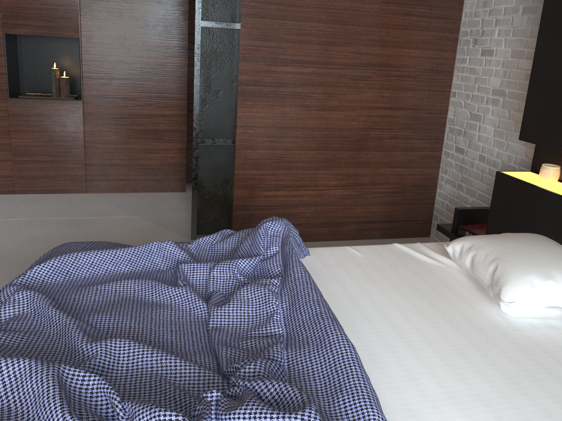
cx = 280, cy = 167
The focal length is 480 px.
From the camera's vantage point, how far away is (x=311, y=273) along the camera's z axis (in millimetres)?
1980

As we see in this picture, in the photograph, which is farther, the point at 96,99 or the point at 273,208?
the point at 96,99

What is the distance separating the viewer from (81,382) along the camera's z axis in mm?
1044

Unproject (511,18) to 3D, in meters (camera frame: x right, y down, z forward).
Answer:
(1.35, -0.87, 2.84)

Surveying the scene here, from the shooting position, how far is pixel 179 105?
165 inches

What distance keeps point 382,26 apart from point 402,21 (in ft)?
0.47

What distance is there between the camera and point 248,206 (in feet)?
10.7

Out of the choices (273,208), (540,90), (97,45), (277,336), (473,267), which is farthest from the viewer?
(97,45)

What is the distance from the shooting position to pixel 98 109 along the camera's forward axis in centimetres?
404

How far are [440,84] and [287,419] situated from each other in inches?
115

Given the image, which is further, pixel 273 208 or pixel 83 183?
pixel 83 183

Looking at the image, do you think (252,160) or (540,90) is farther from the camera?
(252,160)

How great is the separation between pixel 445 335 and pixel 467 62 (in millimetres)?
2175

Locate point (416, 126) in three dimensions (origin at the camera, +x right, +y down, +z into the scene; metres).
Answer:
(0.95, -0.29, 3.42)

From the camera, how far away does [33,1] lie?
3.73m

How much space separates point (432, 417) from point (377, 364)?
23 cm

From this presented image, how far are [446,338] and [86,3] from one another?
11.7ft

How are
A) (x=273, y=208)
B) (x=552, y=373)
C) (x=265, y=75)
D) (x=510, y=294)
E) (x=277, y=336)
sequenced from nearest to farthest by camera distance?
(x=277, y=336) → (x=552, y=373) → (x=510, y=294) → (x=265, y=75) → (x=273, y=208)

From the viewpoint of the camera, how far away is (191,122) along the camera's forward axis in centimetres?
455

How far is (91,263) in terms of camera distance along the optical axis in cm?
169

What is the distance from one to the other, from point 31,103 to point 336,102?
8.11 feet

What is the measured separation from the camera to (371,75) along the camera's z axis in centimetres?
324

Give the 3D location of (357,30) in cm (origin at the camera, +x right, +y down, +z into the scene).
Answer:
(50, -88, 314)
